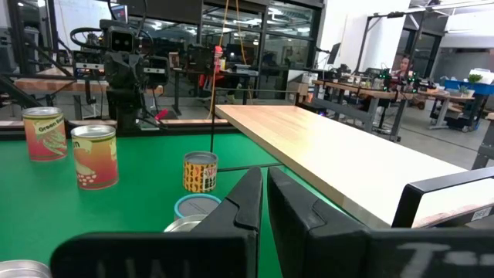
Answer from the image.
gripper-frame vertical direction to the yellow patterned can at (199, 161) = Down
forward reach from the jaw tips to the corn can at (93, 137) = 0.287 m
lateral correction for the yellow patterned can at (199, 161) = Left
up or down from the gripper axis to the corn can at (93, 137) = Down
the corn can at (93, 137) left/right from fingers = Left 0.258 m
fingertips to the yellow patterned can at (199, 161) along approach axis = 0.328 m
